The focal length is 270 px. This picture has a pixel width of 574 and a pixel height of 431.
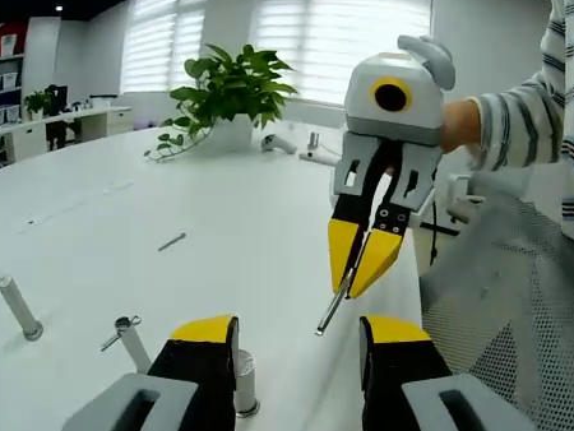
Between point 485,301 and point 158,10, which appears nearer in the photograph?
point 485,301

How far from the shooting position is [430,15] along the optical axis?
164.1 cm

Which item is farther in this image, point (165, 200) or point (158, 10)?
point (158, 10)

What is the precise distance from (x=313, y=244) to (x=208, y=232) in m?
0.15

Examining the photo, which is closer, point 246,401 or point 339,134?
point 246,401

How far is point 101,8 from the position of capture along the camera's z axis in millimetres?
2893

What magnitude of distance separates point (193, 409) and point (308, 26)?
2729 millimetres

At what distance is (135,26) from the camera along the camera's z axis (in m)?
2.79

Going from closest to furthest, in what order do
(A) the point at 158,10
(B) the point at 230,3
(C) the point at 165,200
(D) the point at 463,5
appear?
(C) the point at 165,200
(D) the point at 463,5
(B) the point at 230,3
(A) the point at 158,10

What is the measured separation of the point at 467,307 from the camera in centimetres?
23.9

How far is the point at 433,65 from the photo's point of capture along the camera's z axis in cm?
15.3

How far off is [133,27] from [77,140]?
6.137 feet

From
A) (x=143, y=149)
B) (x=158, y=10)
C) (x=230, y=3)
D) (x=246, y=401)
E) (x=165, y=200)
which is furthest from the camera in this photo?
(x=158, y=10)

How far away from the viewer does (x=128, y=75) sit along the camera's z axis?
3.11 meters

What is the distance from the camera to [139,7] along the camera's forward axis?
2668 mm

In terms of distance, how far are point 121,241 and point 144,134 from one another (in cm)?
92.2

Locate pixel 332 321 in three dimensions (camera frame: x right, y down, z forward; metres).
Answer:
(0.045, 0.108, 0.256)

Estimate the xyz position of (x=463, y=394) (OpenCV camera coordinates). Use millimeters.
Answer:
(47, 50, 49)

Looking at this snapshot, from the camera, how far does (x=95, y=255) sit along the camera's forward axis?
289 mm

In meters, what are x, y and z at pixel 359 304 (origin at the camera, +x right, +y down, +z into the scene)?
(0.079, 0.099, 0.282)

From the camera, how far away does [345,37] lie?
2014 millimetres

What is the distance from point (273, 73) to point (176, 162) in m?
0.42

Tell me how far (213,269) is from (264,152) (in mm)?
654
